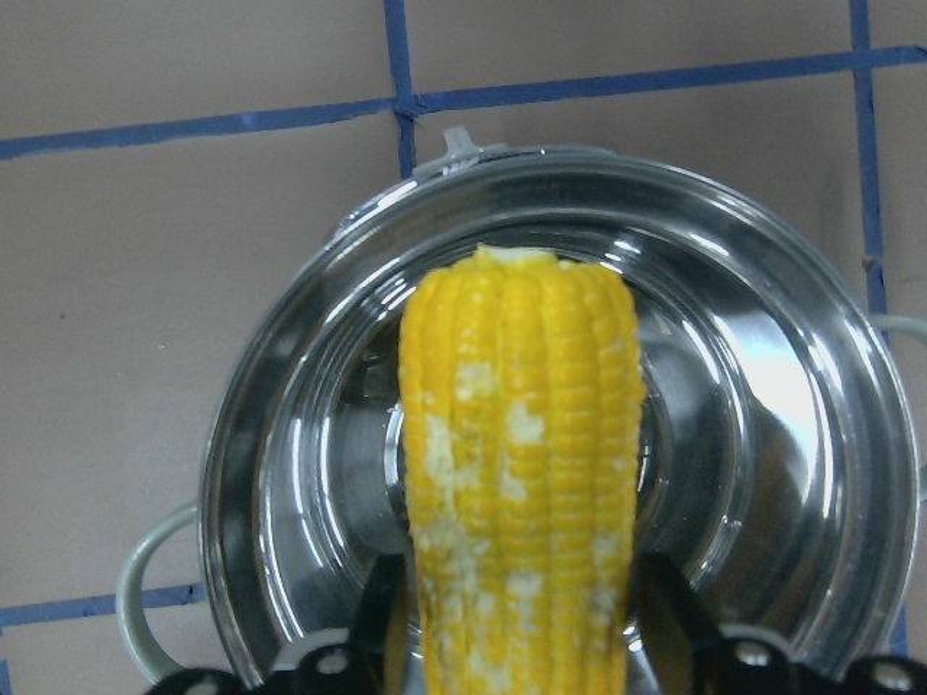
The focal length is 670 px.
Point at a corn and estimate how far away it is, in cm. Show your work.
Location: (523, 387)
Opposite edges: (407, 471), (635, 471)
Size in the image = 635 - 407 = 228 px
True size: about 5.1 cm
Depth = focal length * true size / size in the image = 670 * 5.1 / 228 = 15.0 cm
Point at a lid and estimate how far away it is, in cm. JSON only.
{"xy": [761, 500], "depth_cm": 28.0}
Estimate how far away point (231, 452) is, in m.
0.22
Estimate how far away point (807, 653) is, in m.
0.24
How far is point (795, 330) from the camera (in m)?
0.23
